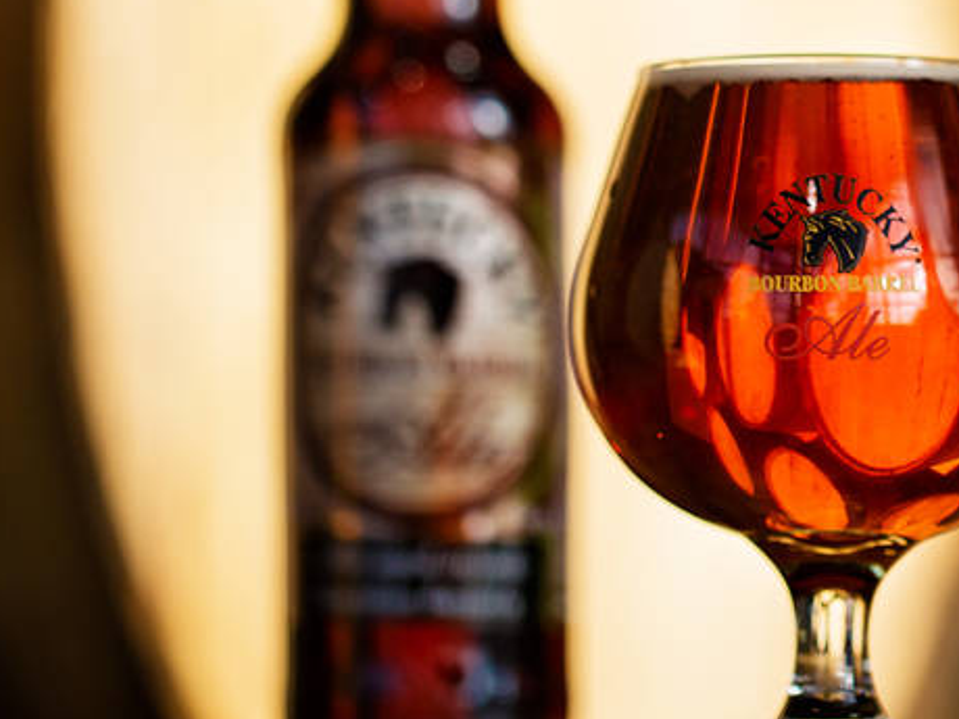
What distance is the beer bottle from the camera at? (in cm) 111.0 centimetres
Can you measure the beer bottle label located at (422,344) to the tulip beer glass located at (828,357)? (in cm) 13.7 centimetres
What is the depth value of the beer bottle label? (in cm) 110.6 centimetres
Quick check: how far is the beer bottle located at (428,296) from pixel (764,434)? (in cm) 13.3 centimetres
What's the distance to the tulip beer glass from the camera position? (in cm) 100.1 centimetres
I'd like the distance from the camera to pixel (893,98). (in cm) 101.4 centimetres
